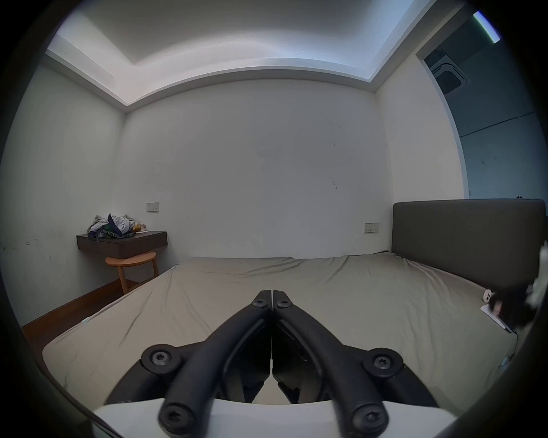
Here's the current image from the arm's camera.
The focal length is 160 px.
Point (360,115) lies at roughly 1.35 metres from the camera.
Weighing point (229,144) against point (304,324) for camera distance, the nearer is point (304,324).
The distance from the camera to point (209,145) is 1.35 metres.
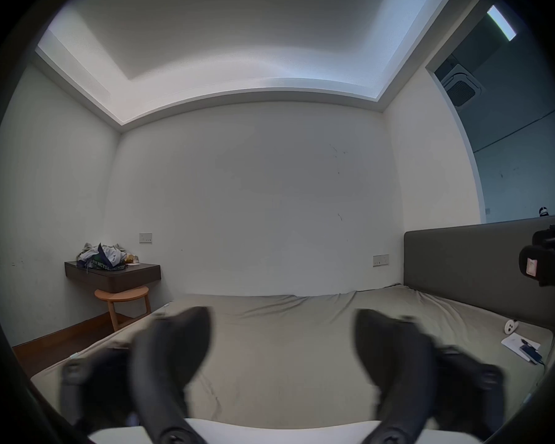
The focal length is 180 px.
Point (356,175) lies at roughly 1.46 metres from the camera.
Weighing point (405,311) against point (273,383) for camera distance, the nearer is point (273,383).
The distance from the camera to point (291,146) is 1.49 metres.
